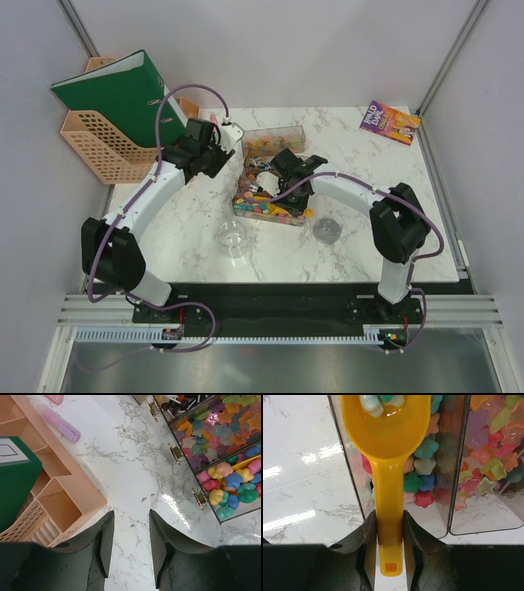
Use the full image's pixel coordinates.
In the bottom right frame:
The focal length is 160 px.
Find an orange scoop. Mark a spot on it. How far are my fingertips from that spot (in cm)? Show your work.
Where the fingertips would meet: at (390, 515), depth ≈ 14.9 cm
Orange scoop: at (389, 456), depth ≈ 10.6 cm
Forward = object depth - fingertip depth = 10.6 - 14.9 = -4.3 cm
Right of the fingertips ≈ 0.0 cm
Down from the fingertips ≈ -4.5 cm
Straight-line distance = √(forward² + right² + down²) = √((-4.3)² + 0.0² + (-4.5)²) = 6.2 cm
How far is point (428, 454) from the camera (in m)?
0.15
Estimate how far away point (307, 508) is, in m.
0.21
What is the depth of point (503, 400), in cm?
12.5
